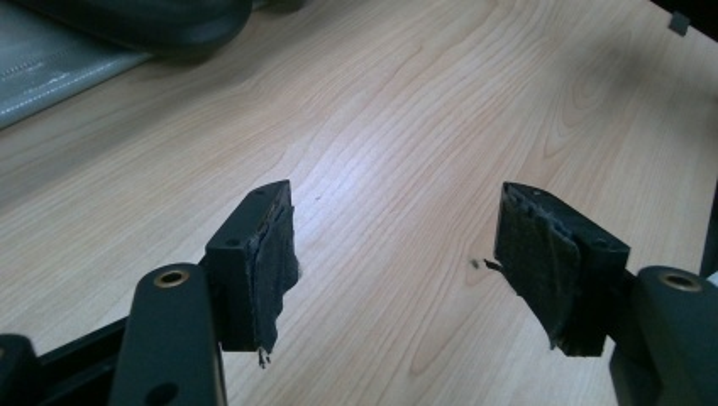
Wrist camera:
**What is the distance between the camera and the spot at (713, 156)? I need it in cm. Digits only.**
32.2

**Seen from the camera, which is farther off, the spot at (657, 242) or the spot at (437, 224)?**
spot at (657, 242)

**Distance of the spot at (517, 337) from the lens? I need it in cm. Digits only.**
19.7

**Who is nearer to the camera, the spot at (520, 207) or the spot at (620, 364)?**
spot at (620, 364)

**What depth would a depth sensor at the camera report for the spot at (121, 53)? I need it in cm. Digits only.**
21.5

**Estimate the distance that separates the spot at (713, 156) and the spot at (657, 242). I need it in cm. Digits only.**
14.0

